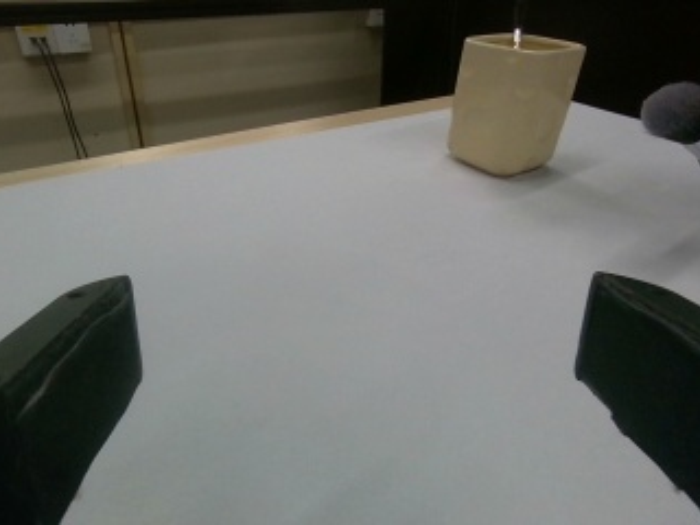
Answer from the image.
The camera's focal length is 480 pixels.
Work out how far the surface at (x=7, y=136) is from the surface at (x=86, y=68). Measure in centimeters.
28.5 cm
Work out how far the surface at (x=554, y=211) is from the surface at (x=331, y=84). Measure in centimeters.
156.8 cm
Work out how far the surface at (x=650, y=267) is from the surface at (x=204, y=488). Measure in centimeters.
31.2 cm
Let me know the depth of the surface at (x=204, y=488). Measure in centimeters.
17.9 cm
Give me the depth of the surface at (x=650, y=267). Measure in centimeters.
33.4 cm
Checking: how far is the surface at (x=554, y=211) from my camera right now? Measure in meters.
0.397 m
